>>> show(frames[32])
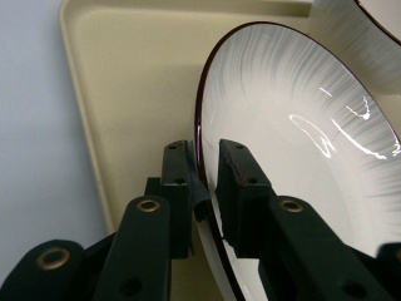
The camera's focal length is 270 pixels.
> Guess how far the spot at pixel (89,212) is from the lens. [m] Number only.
0.161
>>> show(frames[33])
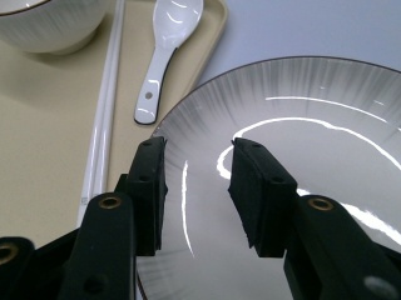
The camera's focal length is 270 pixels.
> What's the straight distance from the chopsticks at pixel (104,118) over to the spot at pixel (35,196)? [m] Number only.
0.085
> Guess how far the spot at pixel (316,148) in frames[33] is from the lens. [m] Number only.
0.206
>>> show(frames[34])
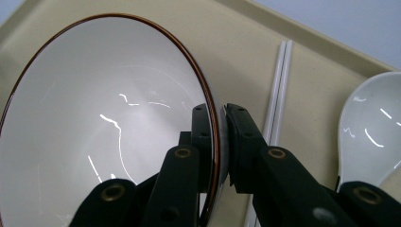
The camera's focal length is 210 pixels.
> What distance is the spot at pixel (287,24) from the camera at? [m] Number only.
0.206
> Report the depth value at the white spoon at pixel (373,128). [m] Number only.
0.178
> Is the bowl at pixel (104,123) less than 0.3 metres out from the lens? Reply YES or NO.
YES
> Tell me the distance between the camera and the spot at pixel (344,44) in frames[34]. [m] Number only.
0.188
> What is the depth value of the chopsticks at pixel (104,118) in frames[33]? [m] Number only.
0.231
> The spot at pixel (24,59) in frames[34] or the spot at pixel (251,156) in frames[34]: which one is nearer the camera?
spot at pixel (251,156) in frames[34]
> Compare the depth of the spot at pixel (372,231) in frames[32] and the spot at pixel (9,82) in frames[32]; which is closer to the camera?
spot at pixel (9,82) in frames[32]
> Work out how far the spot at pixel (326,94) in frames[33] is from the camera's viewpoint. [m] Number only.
0.212
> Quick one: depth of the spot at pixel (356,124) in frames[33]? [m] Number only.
0.208
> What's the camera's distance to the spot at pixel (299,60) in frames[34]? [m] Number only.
0.209
